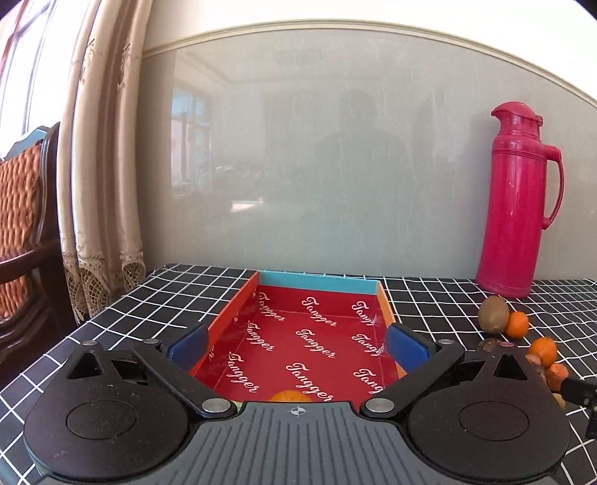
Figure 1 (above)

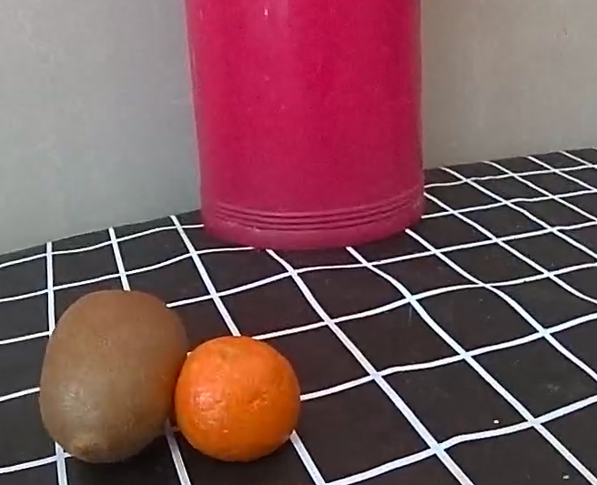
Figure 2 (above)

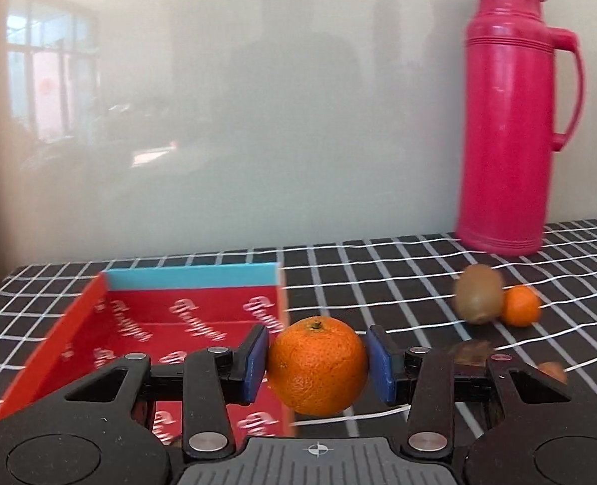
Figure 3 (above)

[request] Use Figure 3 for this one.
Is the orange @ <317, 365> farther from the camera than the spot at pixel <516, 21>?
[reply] No.
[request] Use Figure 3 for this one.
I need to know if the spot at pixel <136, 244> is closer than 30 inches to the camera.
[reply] Yes.
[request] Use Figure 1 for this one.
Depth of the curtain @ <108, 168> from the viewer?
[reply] It's roughly 19.6 inches from the lens.
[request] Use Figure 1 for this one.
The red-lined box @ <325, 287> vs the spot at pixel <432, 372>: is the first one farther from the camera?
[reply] Yes.
